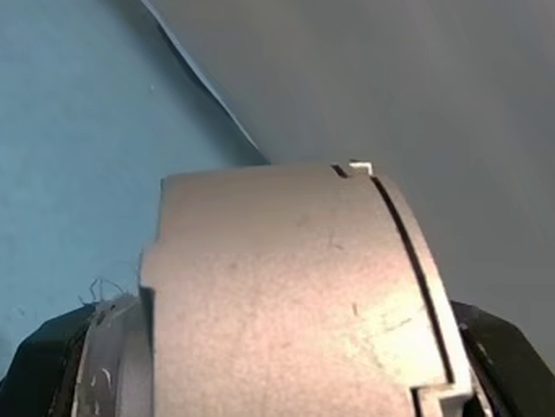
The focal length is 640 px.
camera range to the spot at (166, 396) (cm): 6.3
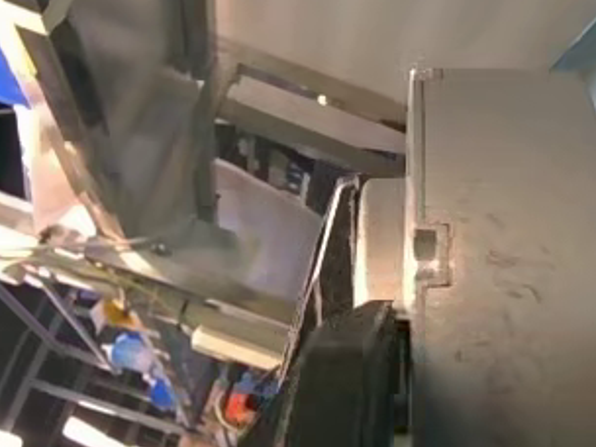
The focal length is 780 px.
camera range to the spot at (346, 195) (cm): 12.4
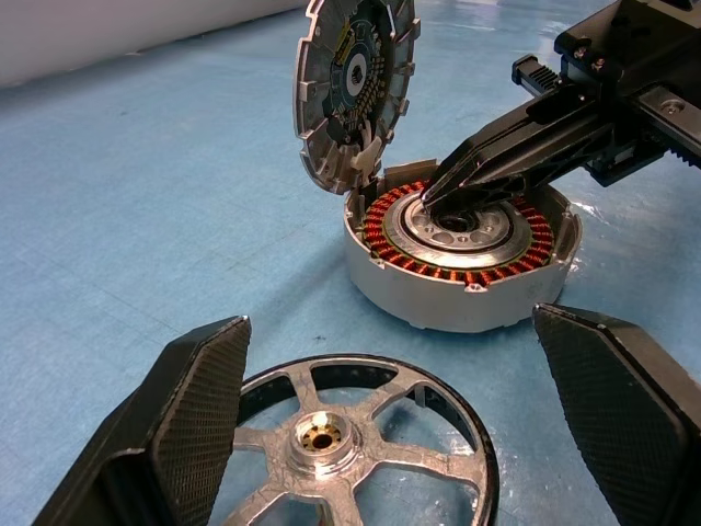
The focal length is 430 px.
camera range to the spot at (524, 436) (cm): 13.7
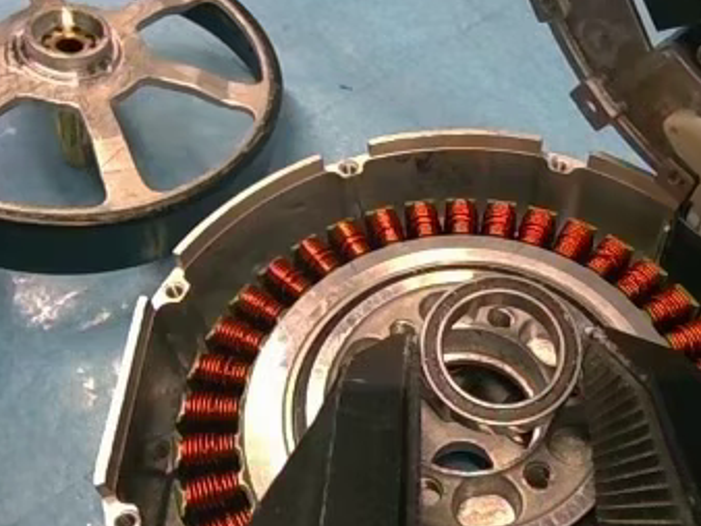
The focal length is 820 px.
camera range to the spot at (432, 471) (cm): 10.0
